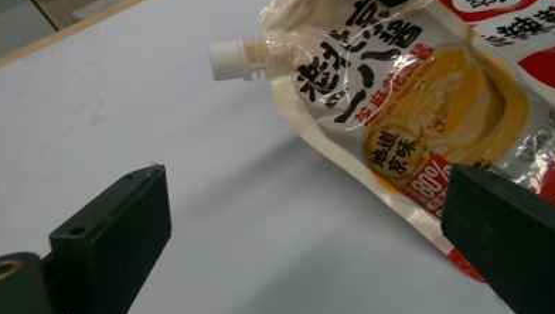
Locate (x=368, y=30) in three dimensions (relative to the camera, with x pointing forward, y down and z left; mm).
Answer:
(149, -61, -44)

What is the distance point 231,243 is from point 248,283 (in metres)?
0.023

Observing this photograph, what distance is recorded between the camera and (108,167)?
0.699 ft

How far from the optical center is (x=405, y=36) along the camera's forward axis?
0.473ft

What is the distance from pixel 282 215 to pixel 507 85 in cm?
11.9

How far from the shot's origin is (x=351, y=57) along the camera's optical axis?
0.149m

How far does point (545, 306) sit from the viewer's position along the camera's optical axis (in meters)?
0.064

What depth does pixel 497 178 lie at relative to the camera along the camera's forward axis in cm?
8.1

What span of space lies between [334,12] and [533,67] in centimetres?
12.5

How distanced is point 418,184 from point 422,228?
22 millimetres

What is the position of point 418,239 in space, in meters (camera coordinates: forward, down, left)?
(0.147, 0.040, -0.067)

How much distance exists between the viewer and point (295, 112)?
150 millimetres

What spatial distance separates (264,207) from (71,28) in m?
0.417

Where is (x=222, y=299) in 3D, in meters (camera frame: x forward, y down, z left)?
(0.146, 0.068, 0.026)

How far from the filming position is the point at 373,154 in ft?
0.474

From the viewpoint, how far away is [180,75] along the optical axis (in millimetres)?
266

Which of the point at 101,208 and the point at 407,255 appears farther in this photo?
the point at 407,255

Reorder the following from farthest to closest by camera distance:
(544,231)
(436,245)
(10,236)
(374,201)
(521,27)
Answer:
(521,27)
(10,236)
(374,201)
(436,245)
(544,231)

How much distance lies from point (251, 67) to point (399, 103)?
71mm

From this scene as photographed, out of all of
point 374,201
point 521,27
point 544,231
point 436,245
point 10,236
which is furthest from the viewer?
point 521,27

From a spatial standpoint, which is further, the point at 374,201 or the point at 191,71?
the point at 191,71

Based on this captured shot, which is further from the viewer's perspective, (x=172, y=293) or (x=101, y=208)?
(x=172, y=293)

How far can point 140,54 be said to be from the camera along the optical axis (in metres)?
0.300
